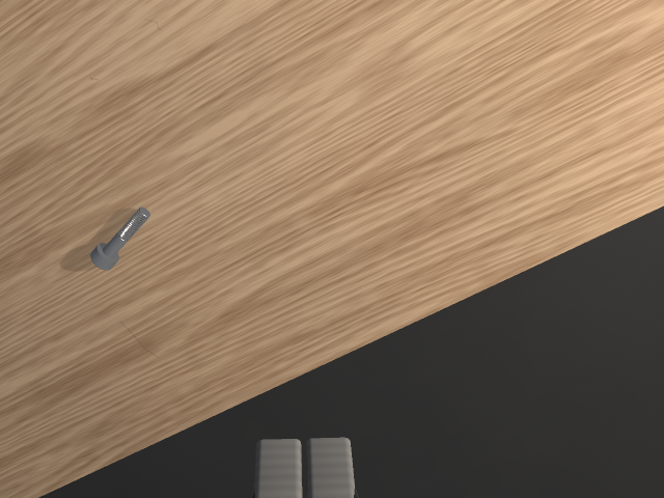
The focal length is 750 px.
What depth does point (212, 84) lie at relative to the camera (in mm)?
299

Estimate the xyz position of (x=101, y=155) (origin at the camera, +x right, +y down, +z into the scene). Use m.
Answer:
(-0.097, -0.040, 0.313)

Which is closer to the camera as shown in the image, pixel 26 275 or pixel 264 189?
pixel 264 189

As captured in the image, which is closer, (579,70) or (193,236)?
(579,70)

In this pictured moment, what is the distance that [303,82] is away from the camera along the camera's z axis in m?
0.298

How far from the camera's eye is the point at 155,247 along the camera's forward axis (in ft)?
1.098

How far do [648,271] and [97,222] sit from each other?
0.811 ft

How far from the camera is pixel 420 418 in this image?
15.11 inches

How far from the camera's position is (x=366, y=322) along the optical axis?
354 millimetres

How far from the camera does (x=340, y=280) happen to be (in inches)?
13.50

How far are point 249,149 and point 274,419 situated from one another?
0.148m

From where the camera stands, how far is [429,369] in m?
0.369

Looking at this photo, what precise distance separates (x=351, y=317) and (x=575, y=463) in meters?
0.150

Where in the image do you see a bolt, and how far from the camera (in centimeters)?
(110,250), 32.6 centimeters

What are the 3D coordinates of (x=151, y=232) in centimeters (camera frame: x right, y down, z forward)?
(-8.0, -0.7, 33.1)

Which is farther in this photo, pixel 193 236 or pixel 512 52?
pixel 193 236

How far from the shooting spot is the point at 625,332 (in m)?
0.358

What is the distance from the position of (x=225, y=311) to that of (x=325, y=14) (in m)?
0.144
